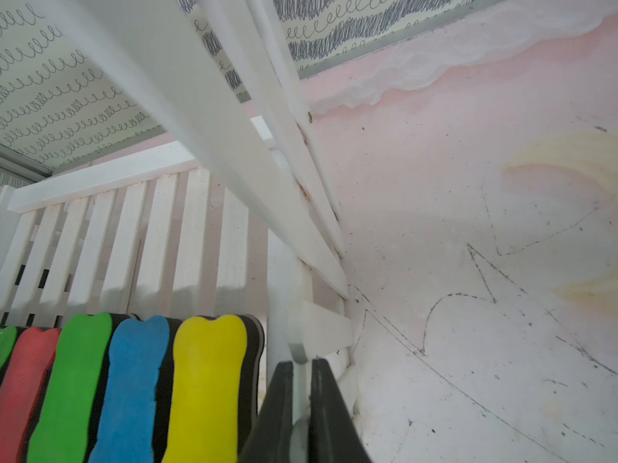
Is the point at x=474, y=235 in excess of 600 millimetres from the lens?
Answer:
No.
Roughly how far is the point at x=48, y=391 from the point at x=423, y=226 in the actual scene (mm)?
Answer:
About 291 millimetres.
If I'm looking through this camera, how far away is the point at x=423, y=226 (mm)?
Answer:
About 260 millimetres.
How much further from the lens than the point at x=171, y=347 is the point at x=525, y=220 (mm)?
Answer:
About 113 millimetres.
